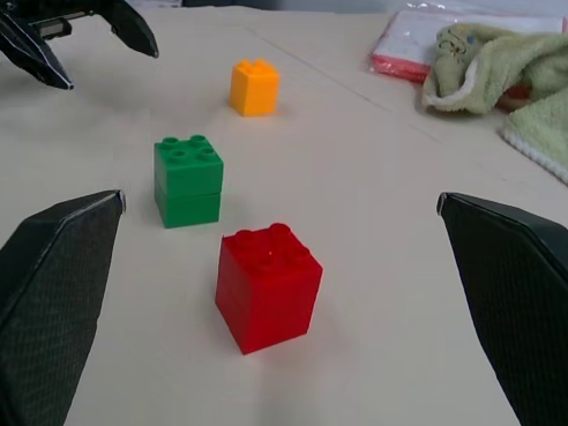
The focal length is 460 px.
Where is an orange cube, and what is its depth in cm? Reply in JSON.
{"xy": [254, 84], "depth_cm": 37.9}
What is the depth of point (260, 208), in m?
0.278
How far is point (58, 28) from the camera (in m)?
0.341
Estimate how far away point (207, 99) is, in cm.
41.3
